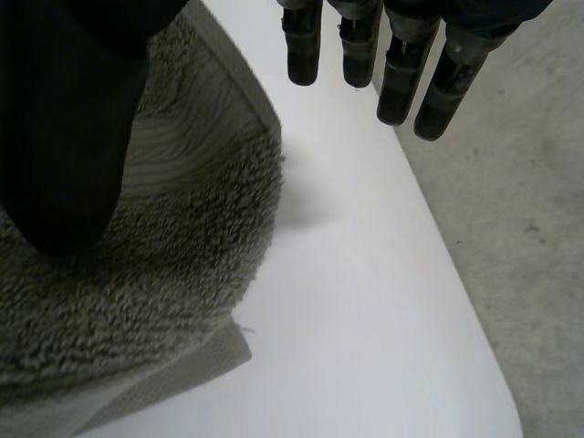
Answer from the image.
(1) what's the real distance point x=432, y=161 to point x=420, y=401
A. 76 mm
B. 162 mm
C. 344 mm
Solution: C. 344 mm
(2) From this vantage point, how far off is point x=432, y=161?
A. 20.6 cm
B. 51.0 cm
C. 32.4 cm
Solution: B. 51.0 cm
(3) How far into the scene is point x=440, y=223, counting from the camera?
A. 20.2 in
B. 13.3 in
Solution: A. 20.2 in
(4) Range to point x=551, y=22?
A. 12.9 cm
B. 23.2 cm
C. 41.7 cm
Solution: C. 41.7 cm
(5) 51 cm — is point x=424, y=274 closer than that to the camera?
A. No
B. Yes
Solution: B. Yes
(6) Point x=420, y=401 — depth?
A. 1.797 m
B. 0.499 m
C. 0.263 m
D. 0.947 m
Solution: C. 0.263 m
